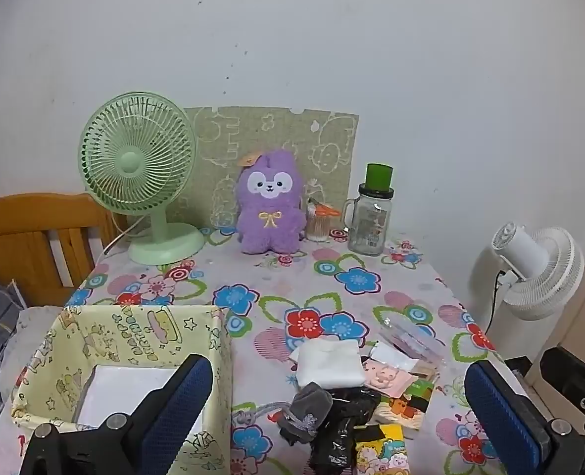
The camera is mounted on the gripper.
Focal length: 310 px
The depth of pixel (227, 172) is 0.683 m.
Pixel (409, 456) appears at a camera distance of 0.226 m.
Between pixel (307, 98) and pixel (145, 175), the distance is 0.377 m.
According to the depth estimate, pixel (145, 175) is 0.448 m from the camera.
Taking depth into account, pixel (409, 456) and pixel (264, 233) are 0.460 m apart.
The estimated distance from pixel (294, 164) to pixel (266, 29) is 0.322 m.
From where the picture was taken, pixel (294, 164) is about 0.653 m away.
